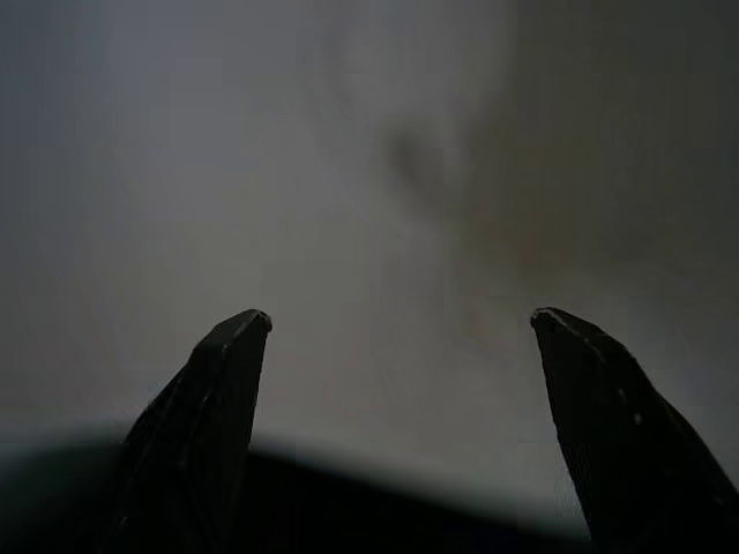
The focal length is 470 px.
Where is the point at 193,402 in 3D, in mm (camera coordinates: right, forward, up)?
(-27, 70, -19)

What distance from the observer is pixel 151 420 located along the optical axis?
6.7 cm

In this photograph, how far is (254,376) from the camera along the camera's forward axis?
9.4cm

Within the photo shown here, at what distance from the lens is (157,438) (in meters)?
0.064

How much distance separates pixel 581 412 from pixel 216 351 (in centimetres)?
6.6

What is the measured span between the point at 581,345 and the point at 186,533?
7.2 centimetres

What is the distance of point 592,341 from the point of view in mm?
83

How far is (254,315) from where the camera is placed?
10.4 centimetres

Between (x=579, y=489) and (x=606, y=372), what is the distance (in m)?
0.026

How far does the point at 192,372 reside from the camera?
0.075m

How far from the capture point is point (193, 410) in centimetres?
6.9

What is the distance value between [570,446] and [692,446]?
0.028m

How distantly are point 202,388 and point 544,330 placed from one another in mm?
72

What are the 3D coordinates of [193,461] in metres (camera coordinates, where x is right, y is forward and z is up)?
(-0.026, 0.067, -0.027)

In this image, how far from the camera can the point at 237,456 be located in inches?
3.19

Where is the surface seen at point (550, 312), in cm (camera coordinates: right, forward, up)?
(3.9, 10.2, -0.8)

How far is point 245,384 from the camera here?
0.285ft
